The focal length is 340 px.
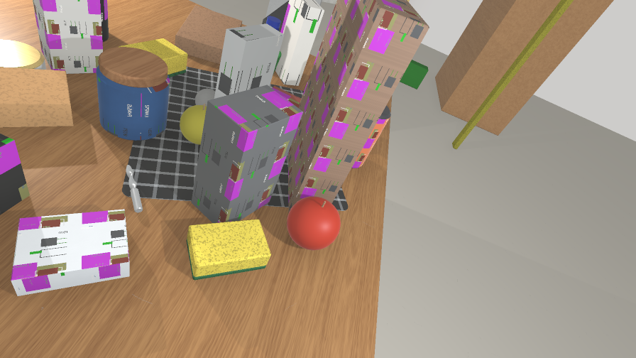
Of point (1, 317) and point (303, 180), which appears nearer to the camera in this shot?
point (1, 317)

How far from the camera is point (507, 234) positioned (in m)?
2.077

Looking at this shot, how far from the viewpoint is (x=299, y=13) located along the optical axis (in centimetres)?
70.5

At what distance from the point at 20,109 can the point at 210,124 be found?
0.895 feet

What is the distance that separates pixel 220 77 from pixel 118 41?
0.311 m

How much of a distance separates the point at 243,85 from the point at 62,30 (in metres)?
0.279

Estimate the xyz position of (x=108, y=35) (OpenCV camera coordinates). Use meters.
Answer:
(-0.411, -0.280, 0.670)

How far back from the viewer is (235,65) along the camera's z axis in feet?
1.642

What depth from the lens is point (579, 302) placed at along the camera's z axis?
1843 millimetres

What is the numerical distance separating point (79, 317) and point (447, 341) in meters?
1.395

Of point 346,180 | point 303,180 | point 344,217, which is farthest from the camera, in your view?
point 346,180

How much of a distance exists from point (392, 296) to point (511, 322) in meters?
0.607

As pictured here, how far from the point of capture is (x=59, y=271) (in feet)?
1.035

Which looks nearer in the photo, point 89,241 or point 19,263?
point 19,263

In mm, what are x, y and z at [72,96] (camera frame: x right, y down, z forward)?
(-376, -126, 524)

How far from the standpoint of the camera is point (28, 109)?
1.445 feet

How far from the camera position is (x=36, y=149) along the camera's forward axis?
1.428 feet

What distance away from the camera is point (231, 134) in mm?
356

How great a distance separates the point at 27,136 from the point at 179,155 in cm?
18.5

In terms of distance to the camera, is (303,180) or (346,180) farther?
(346,180)

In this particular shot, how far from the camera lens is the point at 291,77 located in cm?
78.2

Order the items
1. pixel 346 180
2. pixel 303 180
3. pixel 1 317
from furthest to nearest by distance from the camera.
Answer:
pixel 346 180, pixel 303 180, pixel 1 317

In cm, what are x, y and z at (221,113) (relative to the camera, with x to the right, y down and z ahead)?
(-9.9, -6.7, 35.1)
